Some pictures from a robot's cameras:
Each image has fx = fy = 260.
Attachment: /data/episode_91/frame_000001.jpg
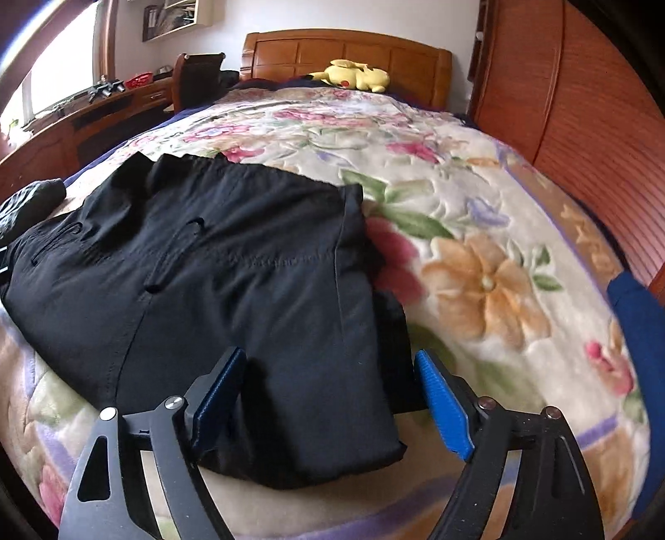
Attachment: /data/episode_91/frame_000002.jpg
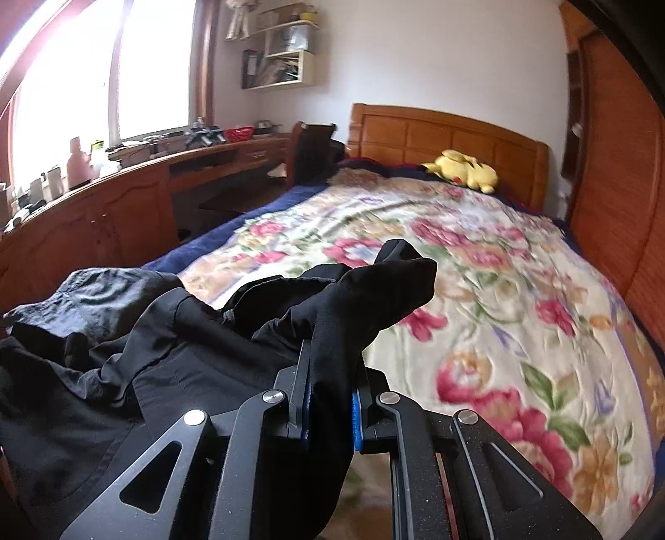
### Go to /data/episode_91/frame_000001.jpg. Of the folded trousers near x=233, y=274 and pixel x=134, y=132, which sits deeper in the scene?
pixel x=134, y=132

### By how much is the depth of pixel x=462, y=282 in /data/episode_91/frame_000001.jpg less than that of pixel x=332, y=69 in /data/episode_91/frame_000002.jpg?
1236 millimetres

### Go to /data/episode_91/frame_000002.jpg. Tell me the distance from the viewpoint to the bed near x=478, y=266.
637 millimetres

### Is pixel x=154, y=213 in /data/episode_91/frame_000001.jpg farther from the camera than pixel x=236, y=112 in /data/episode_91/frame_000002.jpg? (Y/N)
N

